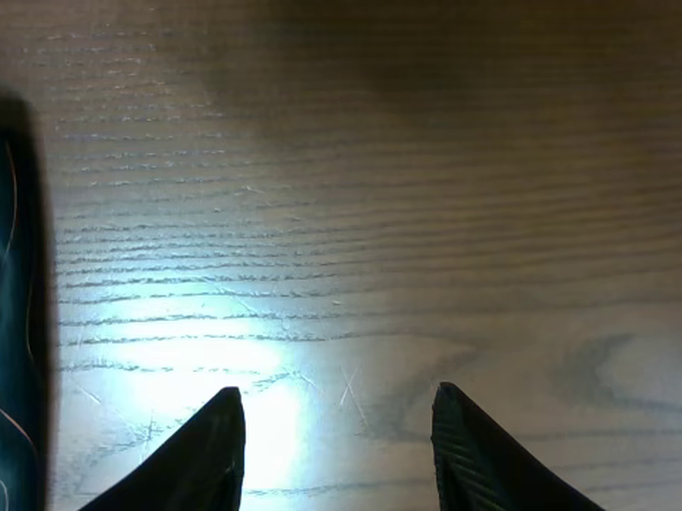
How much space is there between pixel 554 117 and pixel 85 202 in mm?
180

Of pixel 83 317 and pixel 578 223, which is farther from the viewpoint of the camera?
pixel 578 223

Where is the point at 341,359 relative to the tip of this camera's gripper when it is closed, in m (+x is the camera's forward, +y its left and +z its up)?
(0.102, -0.002, -0.010)

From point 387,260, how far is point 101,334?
0.115m

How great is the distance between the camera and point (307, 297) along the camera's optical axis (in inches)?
7.32

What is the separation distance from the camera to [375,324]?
0.639 ft

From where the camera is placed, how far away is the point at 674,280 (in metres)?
0.215

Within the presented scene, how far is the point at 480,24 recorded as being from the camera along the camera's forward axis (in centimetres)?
16.7

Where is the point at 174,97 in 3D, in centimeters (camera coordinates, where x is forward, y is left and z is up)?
(15.6, 5.7, 5.4)

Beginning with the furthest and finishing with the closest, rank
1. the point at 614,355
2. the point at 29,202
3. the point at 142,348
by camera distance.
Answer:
the point at 614,355
the point at 142,348
the point at 29,202

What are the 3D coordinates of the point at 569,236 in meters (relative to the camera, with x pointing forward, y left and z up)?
(0.199, -0.098, 0.008)

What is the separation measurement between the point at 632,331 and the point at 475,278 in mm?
89

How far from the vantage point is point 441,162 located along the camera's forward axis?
18.0 cm

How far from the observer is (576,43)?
0.176m

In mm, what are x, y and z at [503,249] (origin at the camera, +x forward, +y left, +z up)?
(195, -69, 3)

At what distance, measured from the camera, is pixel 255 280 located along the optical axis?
0.590ft

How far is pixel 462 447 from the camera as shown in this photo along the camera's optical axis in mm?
75

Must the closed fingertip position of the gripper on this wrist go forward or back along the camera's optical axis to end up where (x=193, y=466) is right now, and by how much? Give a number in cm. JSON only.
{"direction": "back", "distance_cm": 3.2}

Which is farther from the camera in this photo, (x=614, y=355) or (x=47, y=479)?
(x=614, y=355)

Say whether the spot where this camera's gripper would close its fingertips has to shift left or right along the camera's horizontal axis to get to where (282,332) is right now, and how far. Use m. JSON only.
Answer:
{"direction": "left", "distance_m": 0.023}

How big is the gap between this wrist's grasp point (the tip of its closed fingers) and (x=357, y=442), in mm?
126

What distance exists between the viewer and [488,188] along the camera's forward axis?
186 mm

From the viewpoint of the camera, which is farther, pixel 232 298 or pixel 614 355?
pixel 614 355

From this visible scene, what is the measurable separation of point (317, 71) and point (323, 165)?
3.3cm

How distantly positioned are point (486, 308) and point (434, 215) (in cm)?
5.0

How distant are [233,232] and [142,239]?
3.3 centimetres

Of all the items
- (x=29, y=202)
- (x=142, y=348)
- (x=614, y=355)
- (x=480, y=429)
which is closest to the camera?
(x=480, y=429)
